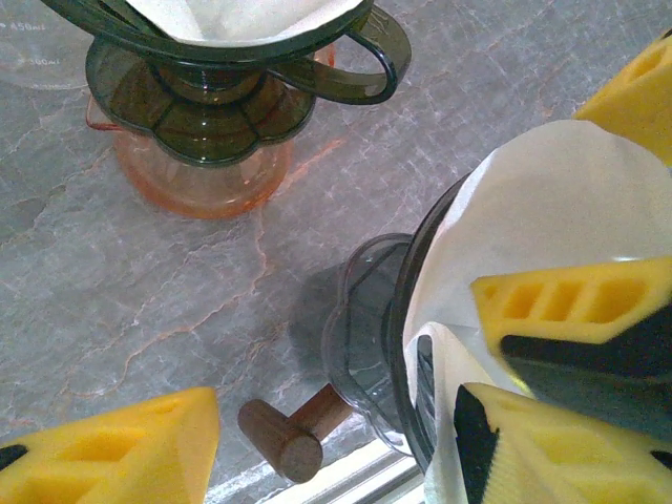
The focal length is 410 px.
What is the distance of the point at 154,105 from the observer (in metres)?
0.17

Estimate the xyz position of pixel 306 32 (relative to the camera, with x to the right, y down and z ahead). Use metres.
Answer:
(-0.006, -0.053, 0.098)

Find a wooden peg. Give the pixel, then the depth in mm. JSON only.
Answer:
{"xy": [281, 438], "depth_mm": 163}

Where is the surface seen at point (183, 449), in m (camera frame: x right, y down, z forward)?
(-0.027, 0.036, 0.075)

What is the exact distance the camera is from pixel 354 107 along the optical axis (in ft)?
0.97

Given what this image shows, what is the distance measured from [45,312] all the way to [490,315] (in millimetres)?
228

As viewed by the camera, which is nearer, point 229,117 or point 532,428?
point 532,428

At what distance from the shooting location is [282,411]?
9.73 inches

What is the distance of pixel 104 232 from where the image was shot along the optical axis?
23.6 cm

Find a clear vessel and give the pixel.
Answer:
(32, 54)

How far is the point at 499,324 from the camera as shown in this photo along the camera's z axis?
9.7cm

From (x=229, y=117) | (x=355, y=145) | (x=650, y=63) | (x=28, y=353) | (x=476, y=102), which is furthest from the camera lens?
(x=476, y=102)

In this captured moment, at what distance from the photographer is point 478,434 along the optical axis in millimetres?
79

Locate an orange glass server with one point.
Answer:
(195, 174)

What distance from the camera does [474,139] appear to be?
12.55 inches

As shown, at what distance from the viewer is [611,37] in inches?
15.02

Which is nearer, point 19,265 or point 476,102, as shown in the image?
point 19,265

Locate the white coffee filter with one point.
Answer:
[526, 201]

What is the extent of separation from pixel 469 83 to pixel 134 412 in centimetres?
33.3

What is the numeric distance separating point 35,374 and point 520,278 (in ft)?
0.79

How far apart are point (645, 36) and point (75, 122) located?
1.626 ft
